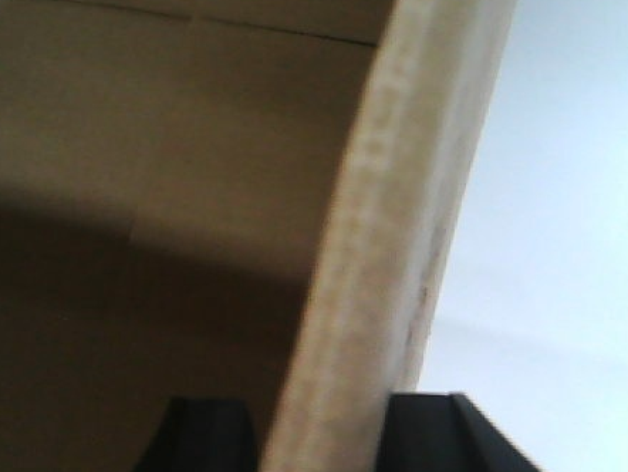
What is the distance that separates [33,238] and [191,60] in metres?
0.12

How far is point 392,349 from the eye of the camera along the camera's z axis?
85 mm

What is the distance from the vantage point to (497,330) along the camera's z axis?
0.43m

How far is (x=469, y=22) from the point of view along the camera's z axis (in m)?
0.08

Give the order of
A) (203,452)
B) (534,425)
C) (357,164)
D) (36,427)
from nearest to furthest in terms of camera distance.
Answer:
1. (357,164)
2. (203,452)
3. (36,427)
4. (534,425)

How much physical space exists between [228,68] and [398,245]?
0.30 meters

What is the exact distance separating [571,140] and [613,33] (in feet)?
0.29

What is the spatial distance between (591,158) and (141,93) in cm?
28.8

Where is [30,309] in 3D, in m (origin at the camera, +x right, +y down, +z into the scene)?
(-0.138, 0.036, 0.348)

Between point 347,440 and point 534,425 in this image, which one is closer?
point 347,440

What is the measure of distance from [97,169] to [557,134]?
0.30m

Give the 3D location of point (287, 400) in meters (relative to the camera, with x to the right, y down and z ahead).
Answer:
(-0.003, 0.018, 0.076)

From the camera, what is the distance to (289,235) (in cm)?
33.9

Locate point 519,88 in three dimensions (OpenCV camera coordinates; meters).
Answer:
(0.140, -0.100, 0.492)

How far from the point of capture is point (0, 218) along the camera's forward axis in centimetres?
36.2

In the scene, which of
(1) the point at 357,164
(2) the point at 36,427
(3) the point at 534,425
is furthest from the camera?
(3) the point at 534,425

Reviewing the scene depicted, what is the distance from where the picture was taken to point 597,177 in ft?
1.52

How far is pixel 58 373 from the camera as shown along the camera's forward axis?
0.34 m

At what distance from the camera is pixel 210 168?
35.1 cm

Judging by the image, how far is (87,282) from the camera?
1.138ft

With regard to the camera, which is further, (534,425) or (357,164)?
(534,425)

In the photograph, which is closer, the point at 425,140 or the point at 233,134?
the point at 425,140
